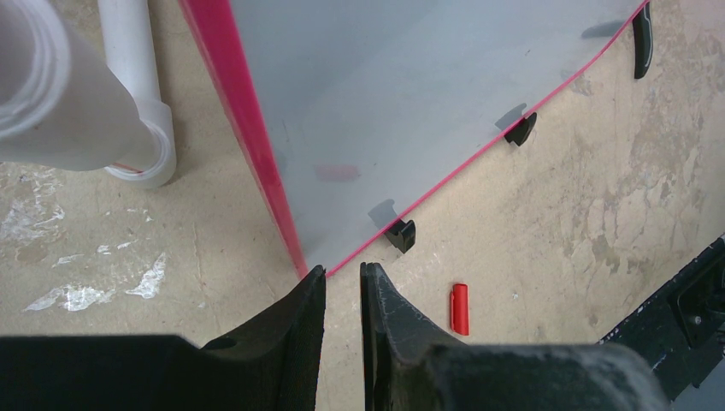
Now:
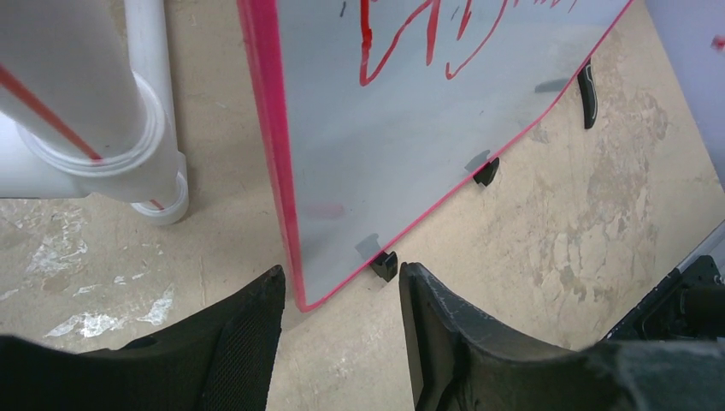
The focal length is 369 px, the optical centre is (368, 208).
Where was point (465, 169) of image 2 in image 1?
[496, 126]
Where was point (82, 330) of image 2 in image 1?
[65, 304]
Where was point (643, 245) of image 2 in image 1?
[687, 212]
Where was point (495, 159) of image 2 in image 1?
[532, 115]
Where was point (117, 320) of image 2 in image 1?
[104, 293]
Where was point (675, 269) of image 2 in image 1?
[719, 239]
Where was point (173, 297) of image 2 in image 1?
[164, 268]
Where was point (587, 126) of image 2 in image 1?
[638, 75]
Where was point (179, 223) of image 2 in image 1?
[167, 186]
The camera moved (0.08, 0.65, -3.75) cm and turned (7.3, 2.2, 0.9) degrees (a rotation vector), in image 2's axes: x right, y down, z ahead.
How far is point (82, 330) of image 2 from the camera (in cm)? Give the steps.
Match in image 1: (65, 304)
Lens distortion: small
Without the rotation = (65, 304) rotated by (-7.3, -2.2, -0.9) degrees = (28, 366)
Parallax in x = 28 - 82 = -54 px
Pixels from centre = 28 - 368 = -340 px
Depth = (focal length × move right - pixels from centre × move ahead) / parallax = (369 × 0.08 - (-340) × (-3.75)) / (-54) = (29.52 - 1275) / (-54) = -1245.48 / (-54) = 23.1 cm
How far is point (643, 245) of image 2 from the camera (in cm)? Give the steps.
Match in image 1: (687, 212)
Lens distortion: small
Without the rotation = (687, 212) rotated by (-7.3, -2.2, -0.9) degrees = (666, 254)
Parallax in x = 666 - 643 = 23 px
Pixels from centre = 666 - 368 = 298 px
Depth = (focal length × move right - pixels from centre × move ahead) / parallax = (369 × 0.08 - 298 × (-3.75)) / 23 = (29.52 - (-1117.5)) / 23 = 1147.02 / 23 = 49.9 cm
